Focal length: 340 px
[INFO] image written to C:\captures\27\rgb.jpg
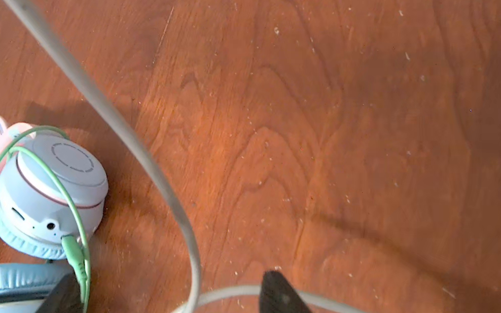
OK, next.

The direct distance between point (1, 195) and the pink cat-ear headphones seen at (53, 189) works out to 3.5 cm.
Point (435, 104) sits 19.6 cm from the camera.
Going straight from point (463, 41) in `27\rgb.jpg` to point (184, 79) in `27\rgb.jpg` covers 17.0 cm.
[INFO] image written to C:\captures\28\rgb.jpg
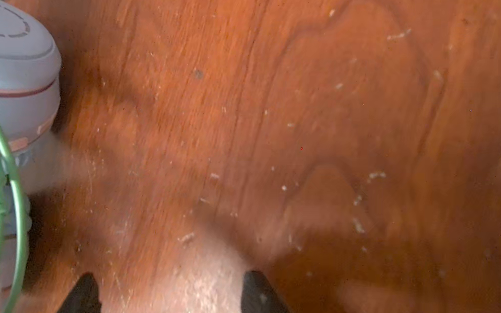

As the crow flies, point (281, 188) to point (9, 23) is 12.6 cm.
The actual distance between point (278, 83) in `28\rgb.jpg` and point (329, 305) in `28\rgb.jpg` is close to 6.0 cm.
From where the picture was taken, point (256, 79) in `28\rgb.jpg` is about 11.5 cm away.
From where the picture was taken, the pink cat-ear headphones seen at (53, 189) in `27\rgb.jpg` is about 20.1 cm away.
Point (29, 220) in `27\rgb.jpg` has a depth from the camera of 19.3 cm.
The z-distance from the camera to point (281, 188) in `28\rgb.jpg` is 11.2 cm.
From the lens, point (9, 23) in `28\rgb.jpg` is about 12.2 cm away.
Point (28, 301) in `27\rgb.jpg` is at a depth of 19.8 cm.
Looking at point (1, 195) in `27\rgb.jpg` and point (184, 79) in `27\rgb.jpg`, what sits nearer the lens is point (1, 195) in `27\rgb.jpg`.
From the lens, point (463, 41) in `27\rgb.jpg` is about 19.7 cm away.
